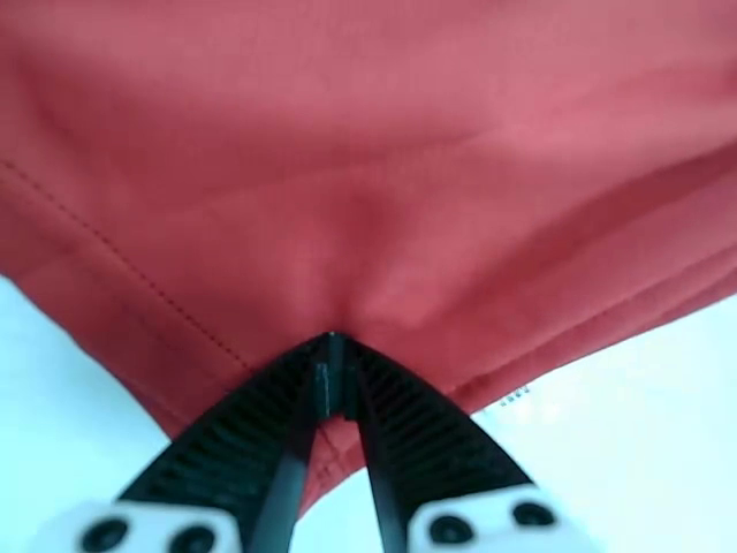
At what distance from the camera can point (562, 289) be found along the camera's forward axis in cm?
12.6

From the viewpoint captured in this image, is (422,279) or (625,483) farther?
(625,483)

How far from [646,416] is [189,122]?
0.13 metres

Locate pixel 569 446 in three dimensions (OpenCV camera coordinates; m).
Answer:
(0.053, 0.045, 0.138)

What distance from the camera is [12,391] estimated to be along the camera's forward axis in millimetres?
121

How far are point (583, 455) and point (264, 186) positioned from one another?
4.26 inches

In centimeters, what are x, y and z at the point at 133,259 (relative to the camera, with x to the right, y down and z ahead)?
(-5.0, -0.4, 11.1)

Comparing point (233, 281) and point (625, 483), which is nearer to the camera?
point (233, 281)

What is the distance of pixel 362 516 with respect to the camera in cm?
14.8

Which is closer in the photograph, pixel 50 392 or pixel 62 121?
pixel 62 121

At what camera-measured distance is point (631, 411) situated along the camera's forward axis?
0.440 feet

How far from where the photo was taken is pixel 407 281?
0.394 feet

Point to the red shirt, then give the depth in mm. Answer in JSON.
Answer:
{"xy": [380, 173], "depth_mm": 111}

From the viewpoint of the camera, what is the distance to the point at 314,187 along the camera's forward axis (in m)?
0.11

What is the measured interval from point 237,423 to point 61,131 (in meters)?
0.07

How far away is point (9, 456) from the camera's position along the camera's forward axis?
0.426 feet

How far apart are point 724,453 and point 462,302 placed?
0.09 meters

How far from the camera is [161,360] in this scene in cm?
11.9
